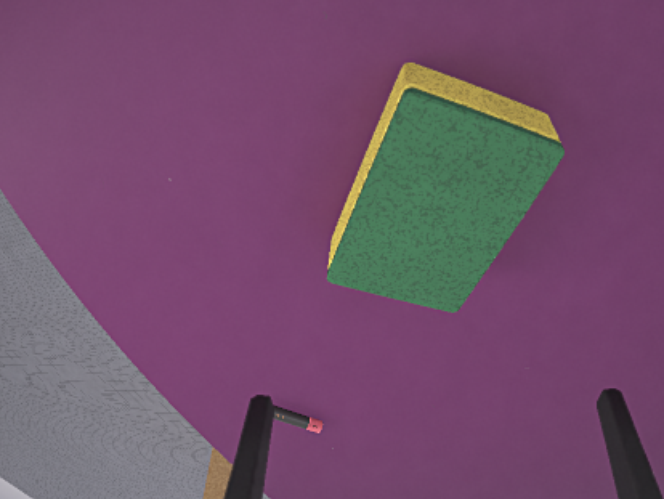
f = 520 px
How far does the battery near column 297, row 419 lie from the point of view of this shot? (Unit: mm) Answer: Its depth is about 398 mm.
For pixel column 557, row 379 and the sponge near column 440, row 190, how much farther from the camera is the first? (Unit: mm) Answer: Around 144 mm deeper.
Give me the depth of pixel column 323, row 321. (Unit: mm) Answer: Looks like 320 mm.
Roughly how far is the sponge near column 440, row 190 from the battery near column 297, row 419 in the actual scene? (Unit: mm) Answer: About 258 mm apart.
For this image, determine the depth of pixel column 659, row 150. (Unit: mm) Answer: 213 mm, roughly.
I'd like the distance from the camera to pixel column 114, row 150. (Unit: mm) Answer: That's 245 mm.
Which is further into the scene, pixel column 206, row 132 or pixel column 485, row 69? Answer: I think pixel column 206, row 132.
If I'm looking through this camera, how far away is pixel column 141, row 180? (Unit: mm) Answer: About 257 mm.
